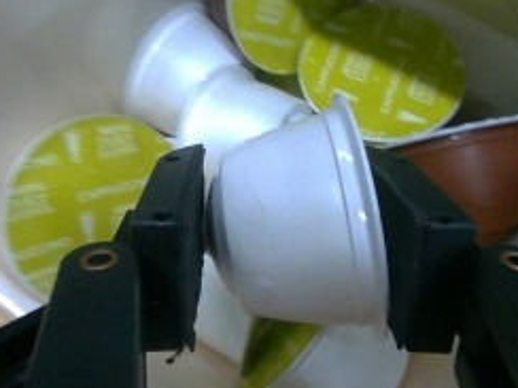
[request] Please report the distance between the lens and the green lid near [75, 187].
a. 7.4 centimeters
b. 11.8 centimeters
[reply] b
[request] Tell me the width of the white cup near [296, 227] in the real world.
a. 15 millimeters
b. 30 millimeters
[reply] b
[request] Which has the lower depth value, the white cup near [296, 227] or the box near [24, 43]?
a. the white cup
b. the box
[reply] a
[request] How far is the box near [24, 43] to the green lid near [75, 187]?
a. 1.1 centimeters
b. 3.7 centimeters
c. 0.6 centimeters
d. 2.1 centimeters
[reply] b
